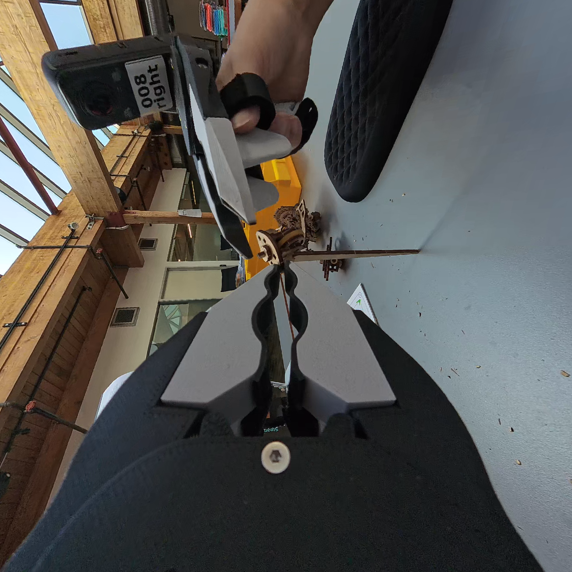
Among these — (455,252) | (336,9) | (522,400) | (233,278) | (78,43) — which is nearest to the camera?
(522,400)

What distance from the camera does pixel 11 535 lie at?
8.725 feet

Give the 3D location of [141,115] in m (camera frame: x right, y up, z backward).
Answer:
(-0.123, 0.144, -0.208)

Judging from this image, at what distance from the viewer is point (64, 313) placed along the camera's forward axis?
146.17 inches

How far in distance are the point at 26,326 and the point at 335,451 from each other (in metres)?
4.356

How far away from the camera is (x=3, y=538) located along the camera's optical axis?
2604 millimetres

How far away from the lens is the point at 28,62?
2913mm

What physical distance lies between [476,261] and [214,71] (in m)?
0.213

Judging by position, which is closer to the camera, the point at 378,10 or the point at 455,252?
the point at 455,252

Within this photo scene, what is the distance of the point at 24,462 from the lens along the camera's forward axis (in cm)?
284.5

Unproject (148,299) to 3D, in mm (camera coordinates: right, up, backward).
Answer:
(-2807, -284, -4954)

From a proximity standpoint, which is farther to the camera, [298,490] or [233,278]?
[233,278]

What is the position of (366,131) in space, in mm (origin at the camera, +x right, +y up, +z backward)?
(73, 140, -225)

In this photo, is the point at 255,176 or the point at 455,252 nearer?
the point at 455,252

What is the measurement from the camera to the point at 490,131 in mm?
139

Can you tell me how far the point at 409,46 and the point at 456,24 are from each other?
1.09 inches

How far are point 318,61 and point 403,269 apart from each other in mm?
378

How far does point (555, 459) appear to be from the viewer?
11.5cm

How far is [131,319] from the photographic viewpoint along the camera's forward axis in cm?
460.6

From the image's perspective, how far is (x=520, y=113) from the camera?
12.5 cm

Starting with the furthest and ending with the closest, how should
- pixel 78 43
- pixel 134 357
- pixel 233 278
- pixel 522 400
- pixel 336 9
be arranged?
pixel 78 43 > pixel 134 357 > pixel 233 278 > pixel 336 9 > pixel 522 400

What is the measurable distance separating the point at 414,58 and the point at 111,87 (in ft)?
0.726

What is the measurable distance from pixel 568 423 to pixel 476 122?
16.2 centimetres
